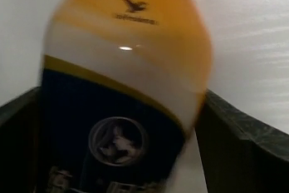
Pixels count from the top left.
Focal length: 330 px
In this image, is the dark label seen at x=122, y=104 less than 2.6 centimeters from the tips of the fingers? no
